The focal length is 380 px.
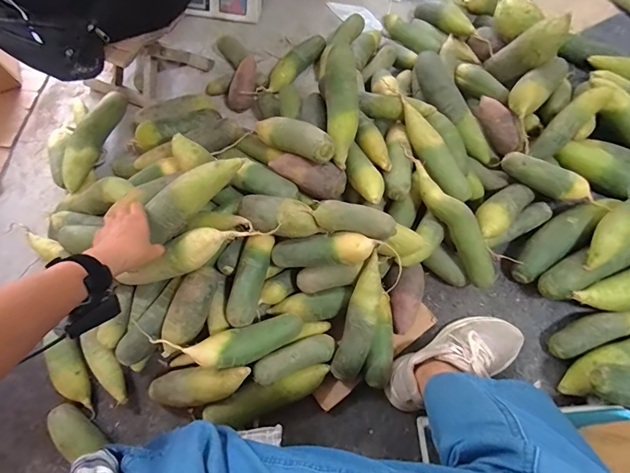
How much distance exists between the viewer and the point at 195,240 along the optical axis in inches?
23.58

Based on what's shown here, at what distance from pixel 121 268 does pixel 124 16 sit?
48.3cm

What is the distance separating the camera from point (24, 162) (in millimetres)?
897

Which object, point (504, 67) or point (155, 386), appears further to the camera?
point (504, 67)

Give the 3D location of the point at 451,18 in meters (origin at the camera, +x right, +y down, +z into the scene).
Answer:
(0.317, -0.507, 0.876)

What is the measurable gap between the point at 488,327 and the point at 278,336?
1.190 feet

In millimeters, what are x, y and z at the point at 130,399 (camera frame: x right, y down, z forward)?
(-336, 297, 685)

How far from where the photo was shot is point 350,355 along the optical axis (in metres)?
0.62

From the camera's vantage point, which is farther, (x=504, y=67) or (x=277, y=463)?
(x=504, y=67)

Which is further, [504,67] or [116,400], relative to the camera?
[504,67]

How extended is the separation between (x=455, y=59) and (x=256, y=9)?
1.783ft

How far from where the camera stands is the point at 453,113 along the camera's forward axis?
0.77m

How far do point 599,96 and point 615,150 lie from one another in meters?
0.12

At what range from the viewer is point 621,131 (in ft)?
2.46

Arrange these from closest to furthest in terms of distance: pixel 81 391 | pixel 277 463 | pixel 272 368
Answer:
1. pixel 277 463
2. pixel 272 368
3. pixel 81 391

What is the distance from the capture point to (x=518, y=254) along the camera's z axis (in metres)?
0.72

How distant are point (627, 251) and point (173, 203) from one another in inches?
30.74

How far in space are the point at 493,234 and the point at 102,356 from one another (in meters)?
0.73

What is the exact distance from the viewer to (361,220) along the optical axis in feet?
1.90

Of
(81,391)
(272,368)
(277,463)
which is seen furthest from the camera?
(81,391)

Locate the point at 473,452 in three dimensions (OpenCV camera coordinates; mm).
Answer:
(141, 191, 334)

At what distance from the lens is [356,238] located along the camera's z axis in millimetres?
588

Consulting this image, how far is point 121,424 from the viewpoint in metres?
0.68
